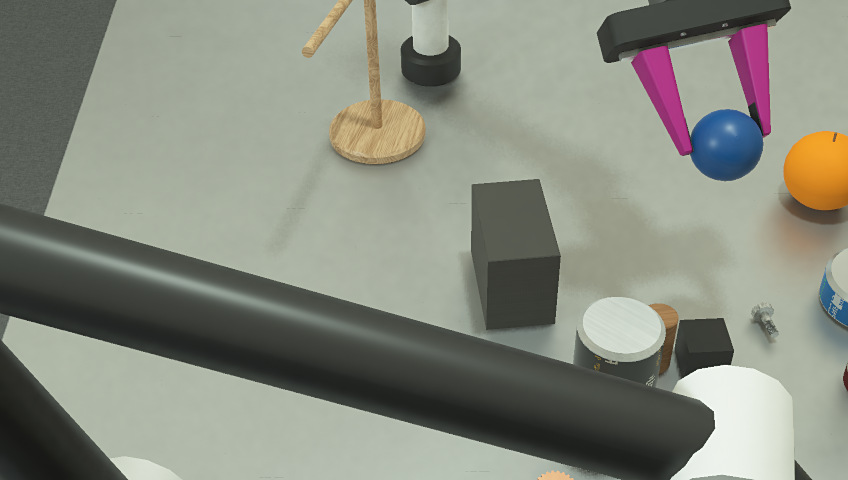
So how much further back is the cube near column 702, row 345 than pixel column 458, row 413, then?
39.6 centimetres.
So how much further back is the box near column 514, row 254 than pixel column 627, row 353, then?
13.4 centimetres.
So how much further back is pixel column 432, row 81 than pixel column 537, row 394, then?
73.2 centimetres.
